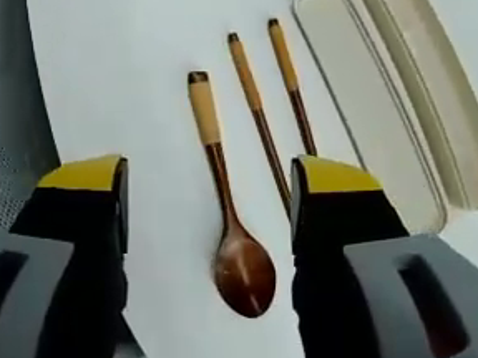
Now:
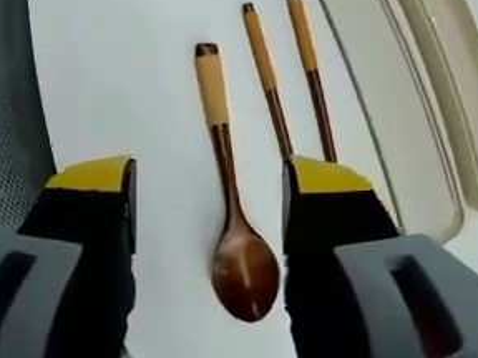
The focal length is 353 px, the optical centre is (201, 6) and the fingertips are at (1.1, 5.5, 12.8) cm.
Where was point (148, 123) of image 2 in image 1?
[148, 145]
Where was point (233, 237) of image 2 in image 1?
[231, 241]
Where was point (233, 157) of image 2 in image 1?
[226, 172]
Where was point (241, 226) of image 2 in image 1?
[238, 231]
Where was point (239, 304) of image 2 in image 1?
[241, 301]
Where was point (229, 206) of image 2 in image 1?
[226, 214]
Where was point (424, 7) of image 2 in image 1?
[396, 25]
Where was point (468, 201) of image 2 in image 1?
[450, 199]
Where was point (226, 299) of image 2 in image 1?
[228, 296]
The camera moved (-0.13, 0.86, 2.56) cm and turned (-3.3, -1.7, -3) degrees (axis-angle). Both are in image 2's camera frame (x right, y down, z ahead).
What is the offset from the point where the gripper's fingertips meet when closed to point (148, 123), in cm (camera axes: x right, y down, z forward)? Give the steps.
In image 1: (148, 145)
Lens distortion: small
With the camera's turn undone = (148, 145) rotated by (3.3, 1.7, 3) degrees = (153, 119)
Disparity in x = 153 - 148 = 5 px, too small to triangulate
Estimated depth ≈ 21.4 cm
Right of the camera ≈ -3.4 cm
Down from the camera ≈ 7.5 cm
From the fingertips = (right, down, depth) - fingertips = (-3.4, 7.5, 21.4) - (1.1, 5.5, 12.8) = (-4.5, 2.0, 8.6) cm
If I closed now, would that point be between the fingertips? no
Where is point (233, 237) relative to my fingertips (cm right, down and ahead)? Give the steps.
In image 1: (231, 241)
Lens distortion: too large to triangulate
Estimated depth ≈ 17.6 cm
Right of the camera ≈ 1.9 cm
Down from the camera ≈ 13.8 cm
From the fingertips = (right, down, depth) - fingertips = (1.9, 13.8, 17.6) - (1.1, 5.5, 12.8) = (0.8, 8.3, 4.8) cm
If I closed now, would that point be between the fingertips? no
